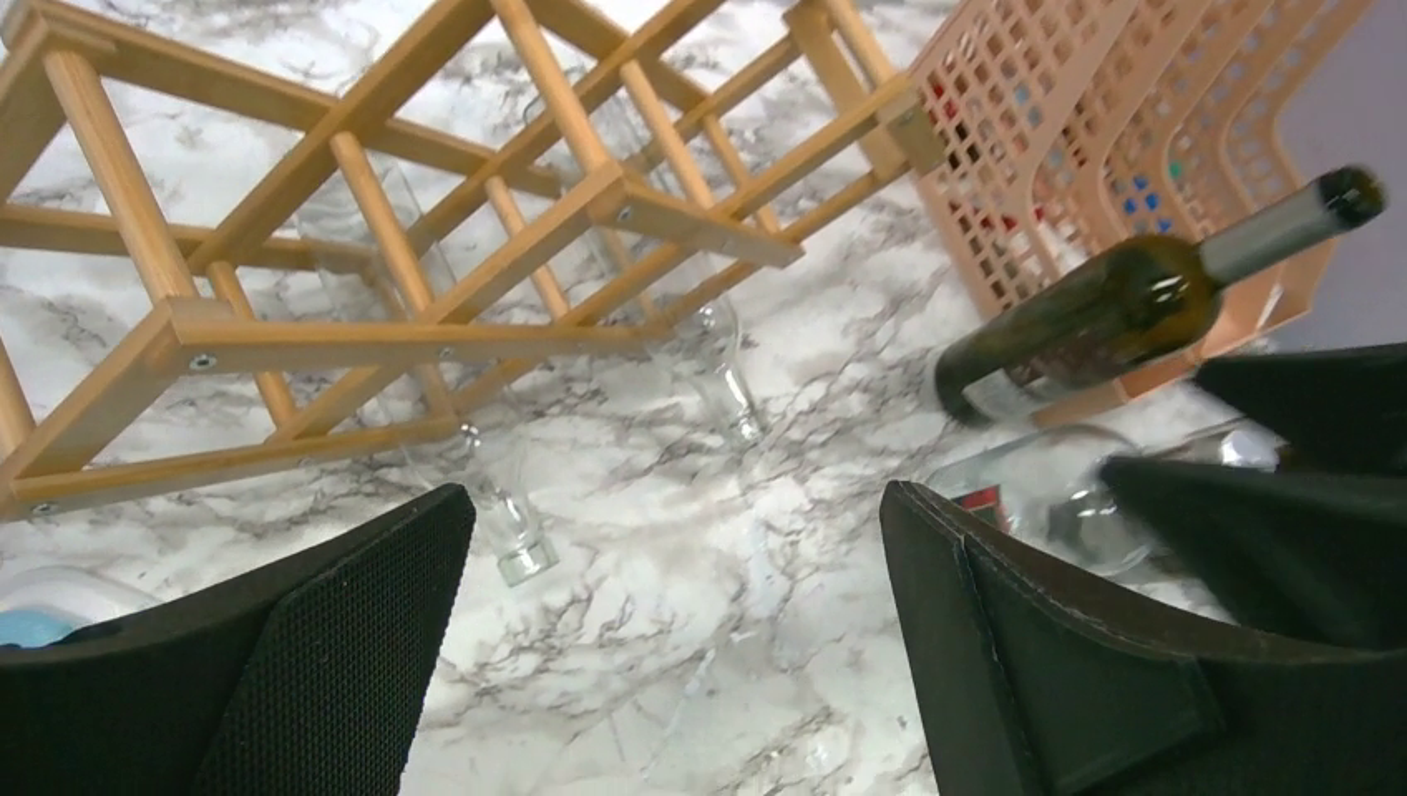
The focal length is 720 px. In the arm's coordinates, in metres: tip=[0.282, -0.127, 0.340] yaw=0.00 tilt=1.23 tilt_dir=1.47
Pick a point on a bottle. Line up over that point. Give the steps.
Bottle: pixel (1130, 307)
Going straight down, the gripper lands at: (547, 606)
Gap right in the image ≈ 0.298 m
Gap up in the image ≈ 0.154 m
Image right, in the arm's axes = (cos(yaw), sin(yaw)) = (cos(0.00), sin(0.00)) = (1.000, 0.000)
Image up, in the arm's axes = (-sin(yaw), cos(yaw)) = (0.000, 1.000)
Move = gap right * image right + gap up * image up = 0.298 * (1.000, 0.000) + 0.154 * (0.000, 1.000) = (0.298, 0.154) m
Goal = tip + move = (0.282, -0.127) + (0.298, 0.154) = (0.580, 0.027) m
Distance to move = sqrt(0.298^2 + 0.154^2) = 0.335 m
Lined up already (within 0.02 m)? 0.335 >= 0.02, so no
